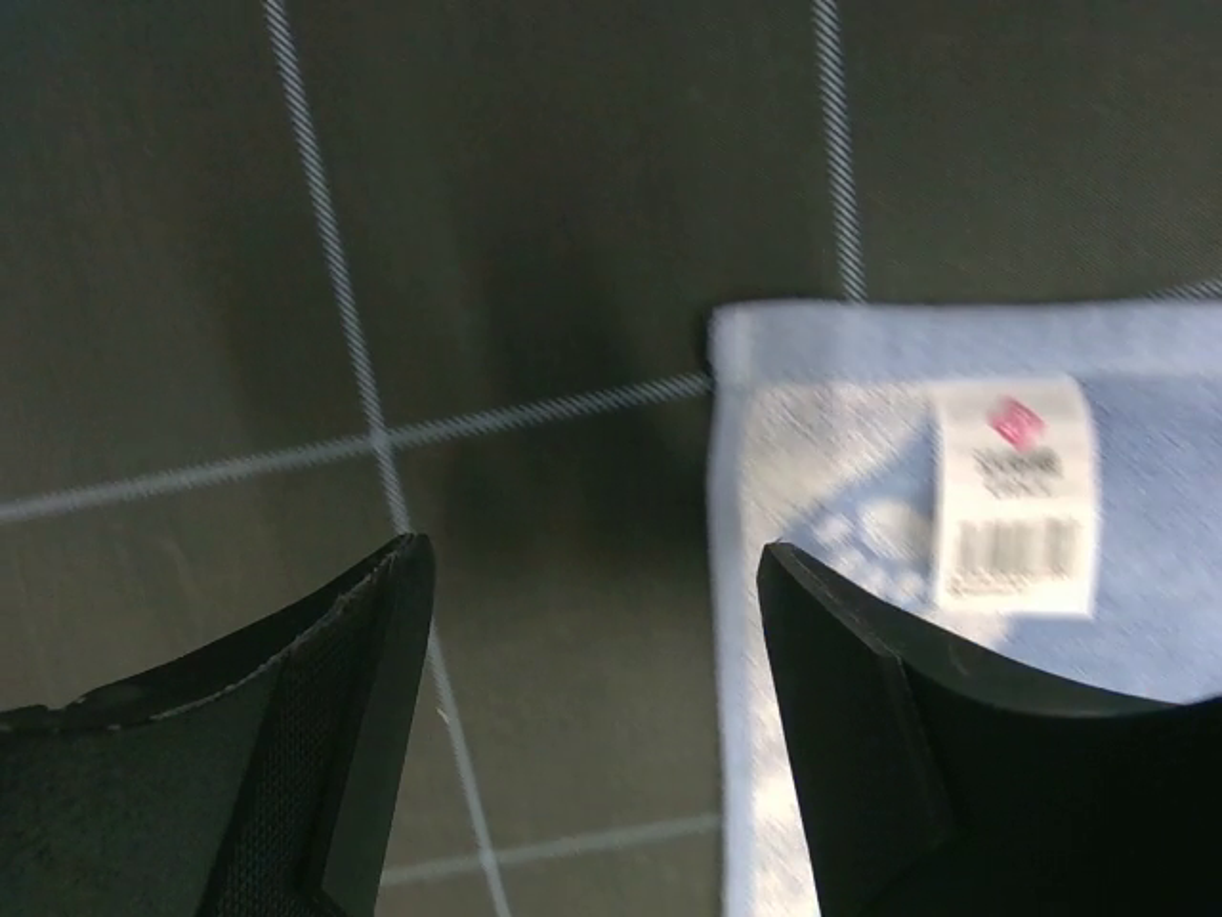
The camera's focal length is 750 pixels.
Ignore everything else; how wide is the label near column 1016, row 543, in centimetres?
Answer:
3.1 centimetres
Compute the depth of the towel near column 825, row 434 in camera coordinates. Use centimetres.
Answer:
16.1 centimetres
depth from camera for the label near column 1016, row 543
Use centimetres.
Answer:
15.2 centimetres
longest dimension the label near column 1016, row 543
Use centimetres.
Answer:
4.8 centimetres
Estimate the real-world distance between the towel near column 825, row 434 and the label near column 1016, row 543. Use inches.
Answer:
1.7 inches
